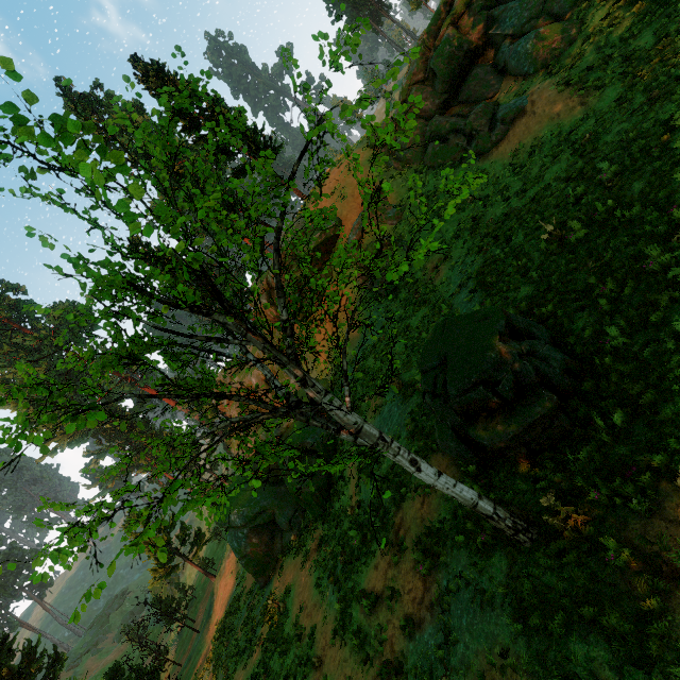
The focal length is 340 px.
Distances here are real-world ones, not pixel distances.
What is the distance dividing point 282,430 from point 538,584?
55.7ft

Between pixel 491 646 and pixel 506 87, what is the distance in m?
21.3

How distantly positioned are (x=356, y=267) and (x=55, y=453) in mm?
73386

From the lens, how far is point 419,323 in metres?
15.1

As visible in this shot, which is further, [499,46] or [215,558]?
[215,558]

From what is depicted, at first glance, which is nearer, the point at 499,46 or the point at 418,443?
the point at 418,443

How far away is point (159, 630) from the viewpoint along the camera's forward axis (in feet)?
181

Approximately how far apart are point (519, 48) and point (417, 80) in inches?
212

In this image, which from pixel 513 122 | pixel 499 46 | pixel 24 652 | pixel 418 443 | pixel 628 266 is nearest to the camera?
pixel 628 266

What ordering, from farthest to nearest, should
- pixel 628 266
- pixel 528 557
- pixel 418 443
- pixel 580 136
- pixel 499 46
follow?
1. pixel 499 46
2. pixel 580 136
3. pixel 418 443
4. pixel 628 266
5. pixel 528 557

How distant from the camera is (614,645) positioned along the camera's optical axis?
488 cm

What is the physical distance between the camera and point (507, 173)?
14484mm

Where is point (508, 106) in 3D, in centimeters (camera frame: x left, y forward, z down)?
(-737, 1488, -1021)

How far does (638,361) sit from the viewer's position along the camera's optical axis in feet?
22.0

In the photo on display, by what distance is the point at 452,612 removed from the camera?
7.55 meters

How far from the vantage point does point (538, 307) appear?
32.3 ft

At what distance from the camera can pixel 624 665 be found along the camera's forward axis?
15.2 feet

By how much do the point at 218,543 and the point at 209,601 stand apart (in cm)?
1795

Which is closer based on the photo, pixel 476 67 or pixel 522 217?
pixel 522 217

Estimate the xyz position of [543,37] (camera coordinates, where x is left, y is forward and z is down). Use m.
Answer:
(-8.66, 14.47, -12.86)

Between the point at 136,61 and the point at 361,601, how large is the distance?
36.2 m

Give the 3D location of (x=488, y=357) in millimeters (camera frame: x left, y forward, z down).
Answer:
(-3188, 7312, 377)

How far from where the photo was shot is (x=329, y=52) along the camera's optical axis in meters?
4.11
